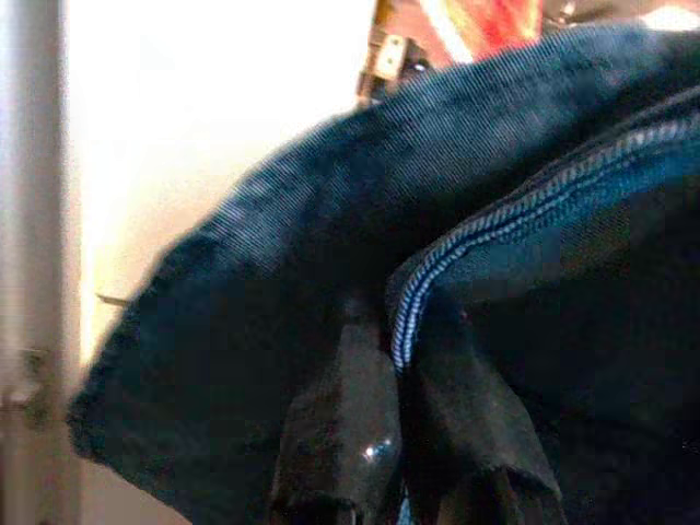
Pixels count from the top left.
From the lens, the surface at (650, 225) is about eight centimetres away.
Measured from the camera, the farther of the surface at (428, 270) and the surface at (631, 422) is the surface at (631, 422).
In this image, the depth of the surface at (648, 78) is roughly seven centimetres.
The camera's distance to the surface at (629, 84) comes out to seven centimetres.
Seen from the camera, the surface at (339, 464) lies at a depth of five centimetres.
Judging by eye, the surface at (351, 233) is eight centimetres from the camera.
